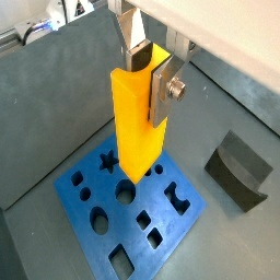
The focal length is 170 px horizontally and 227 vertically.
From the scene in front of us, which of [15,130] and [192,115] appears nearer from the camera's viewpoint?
[15,130]

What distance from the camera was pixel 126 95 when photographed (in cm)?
12.8

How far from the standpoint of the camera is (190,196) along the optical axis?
360 millimetres

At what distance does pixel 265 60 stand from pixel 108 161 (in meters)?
0.37

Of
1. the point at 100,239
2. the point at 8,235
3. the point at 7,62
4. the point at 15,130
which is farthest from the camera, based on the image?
the point at 7,62

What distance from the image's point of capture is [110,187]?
0.36 meters

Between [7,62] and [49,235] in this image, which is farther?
[7,62]

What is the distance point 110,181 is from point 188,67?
43.8cm

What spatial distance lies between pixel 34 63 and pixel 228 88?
575mm

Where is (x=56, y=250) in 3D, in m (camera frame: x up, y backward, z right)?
(-0.170, -0.349, -0.165)

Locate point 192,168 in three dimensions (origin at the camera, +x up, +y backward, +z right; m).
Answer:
(-0.054, -0.443, 0.146)

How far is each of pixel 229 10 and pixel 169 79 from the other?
55 mm

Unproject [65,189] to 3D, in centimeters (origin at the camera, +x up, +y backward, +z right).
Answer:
(-7.5, -35.3, -14.6)

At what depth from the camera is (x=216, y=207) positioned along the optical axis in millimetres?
403

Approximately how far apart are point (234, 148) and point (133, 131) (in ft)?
1.33

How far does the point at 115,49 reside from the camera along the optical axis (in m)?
0.47

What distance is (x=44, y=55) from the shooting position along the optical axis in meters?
0.43

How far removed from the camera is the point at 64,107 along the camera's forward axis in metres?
0.42

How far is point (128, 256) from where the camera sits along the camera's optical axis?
0.31 m

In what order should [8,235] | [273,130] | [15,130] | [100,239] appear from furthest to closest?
[273,130], [15,130], [8,235], [100,239]

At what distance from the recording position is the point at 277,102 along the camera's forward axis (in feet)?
1.60

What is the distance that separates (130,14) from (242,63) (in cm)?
8.2

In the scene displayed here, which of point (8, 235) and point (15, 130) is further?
point (15, 130)
